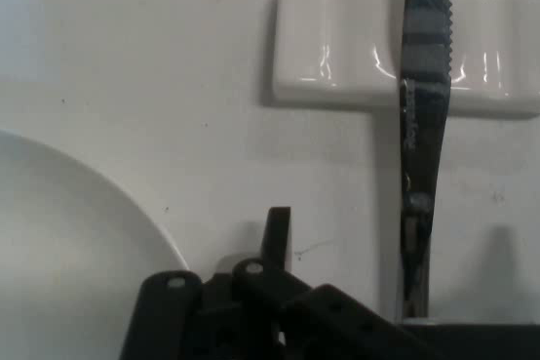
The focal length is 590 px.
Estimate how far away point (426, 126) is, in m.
0.20
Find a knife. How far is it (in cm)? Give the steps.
Position in the image: (425, 45)
Opposite edges: (400, 105), (447, 107)
Size in pixels = √((447 − 400)² + (107 − 105)²) = 47 px
Actual size ≈ 1.6 cm
Distance = focal length × actual size / size in pixels = 590 × 1.6 / 47 = 20.1 cm
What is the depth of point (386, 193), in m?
0.21
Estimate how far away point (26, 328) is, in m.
0.20
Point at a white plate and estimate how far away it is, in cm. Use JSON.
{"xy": [79, 248], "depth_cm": 20.0}
